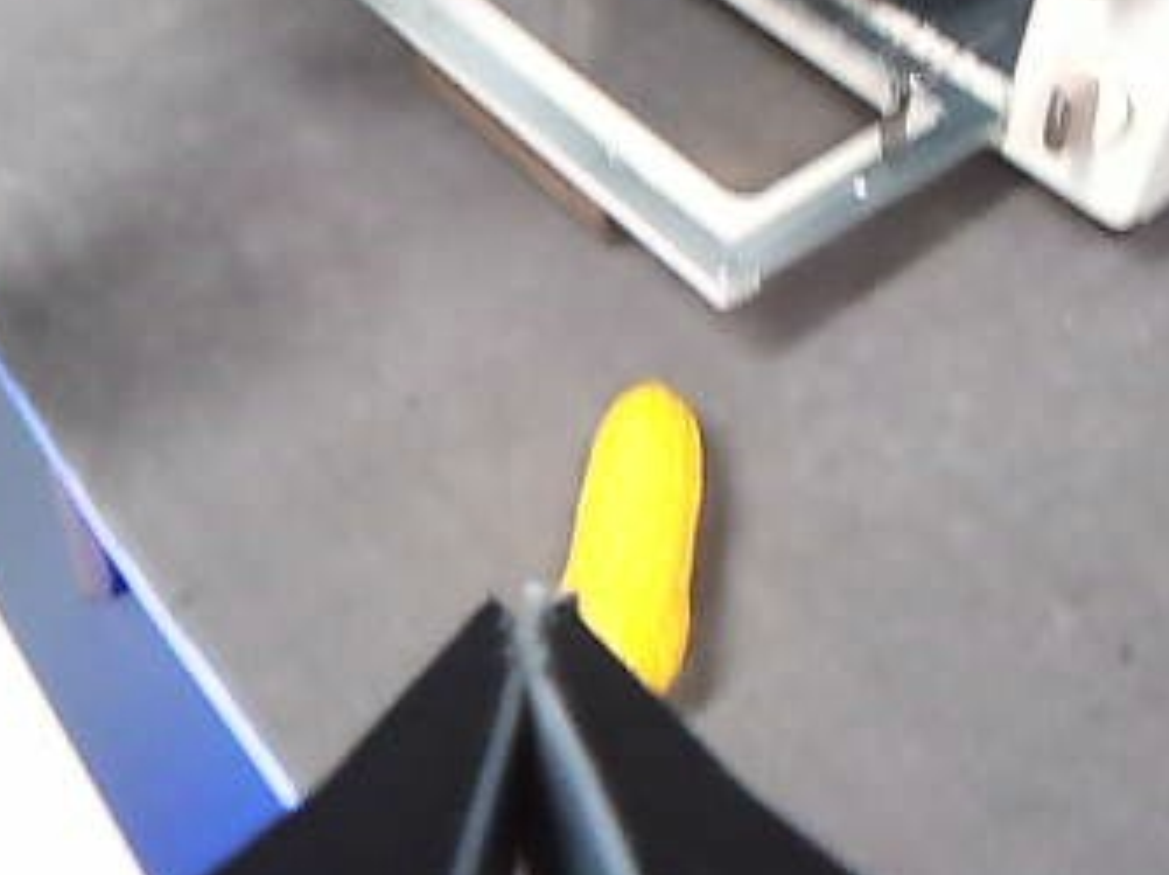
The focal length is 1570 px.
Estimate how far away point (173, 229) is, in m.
0.680
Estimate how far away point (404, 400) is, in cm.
62.1
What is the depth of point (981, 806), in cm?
51.5
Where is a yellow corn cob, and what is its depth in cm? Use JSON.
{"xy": [631, 554], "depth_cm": 53.2}
